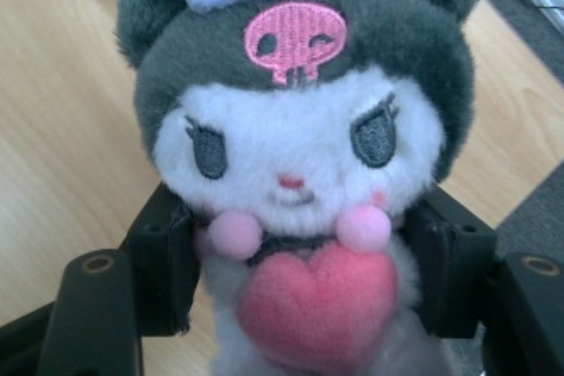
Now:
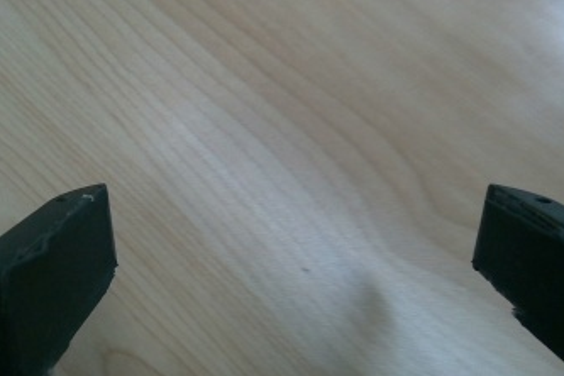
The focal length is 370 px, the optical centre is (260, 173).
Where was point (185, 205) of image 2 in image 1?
[8, 256]
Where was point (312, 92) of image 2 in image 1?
[80, 186]
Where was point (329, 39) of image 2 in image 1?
[96, 146]
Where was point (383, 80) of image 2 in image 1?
[124, 178]
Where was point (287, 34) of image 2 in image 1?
[69, 141]
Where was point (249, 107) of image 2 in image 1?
[43, 197]
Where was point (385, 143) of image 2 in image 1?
[116, 220]
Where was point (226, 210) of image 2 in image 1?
[29, 258]
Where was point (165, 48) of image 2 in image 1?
out of view
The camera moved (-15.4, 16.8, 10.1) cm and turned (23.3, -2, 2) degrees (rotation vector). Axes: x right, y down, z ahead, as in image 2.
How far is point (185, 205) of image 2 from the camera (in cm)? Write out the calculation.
Match in image 1: (8, 256)
Lens distortion: small
Without the rotation = (8, 256) rotated by (-23.3, 2, -2) degrees = (-17, 447)
Disparity in y = 447 − 205 = 242 px
Pixels from centre = 447 − 173 = 274 px
Depth = (focal length × move down − pixels from centre × move ahead) ÷ disparity = (370 × 16.8 − 274 × 10.1) ÷ 242 = (6216 − 2767.4) ÷ 242 = 3448.6 ÷ 242 = 14.3 cm
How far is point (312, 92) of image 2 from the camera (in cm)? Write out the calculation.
Match in image 1: (80, 186)
Lens distortion: small
Without the rotation = (80, 186) rotated by (-23.3, 2, -2) degrees = (81, 353)
Disparity in y = 353 − 92 = 261 px
Pixels from centre = 353 − 173 = 180 px
Depth = (focal length × move down − pixels from centre × move ahead) ÷ disparity = (370 × 16.8 − 180 × 10.1) ÷ 261 = (6216 − 1818) ÷ 261 = 4398 ÷ 261 = 16.9 cm
